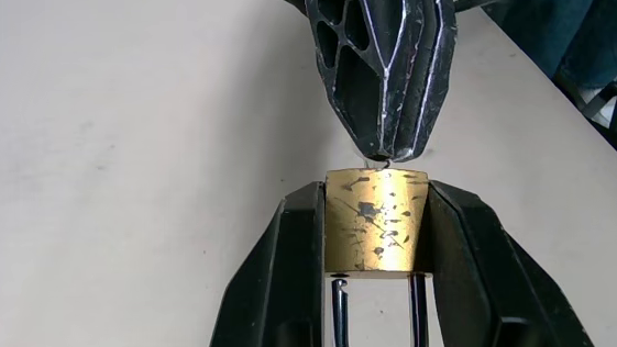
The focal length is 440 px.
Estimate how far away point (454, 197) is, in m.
0.089
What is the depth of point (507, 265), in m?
0.070
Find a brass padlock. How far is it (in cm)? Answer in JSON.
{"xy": [377, 217], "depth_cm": 9.6}
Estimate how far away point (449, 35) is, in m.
0.094
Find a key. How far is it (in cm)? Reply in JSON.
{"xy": [379, 161], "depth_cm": 9.5}
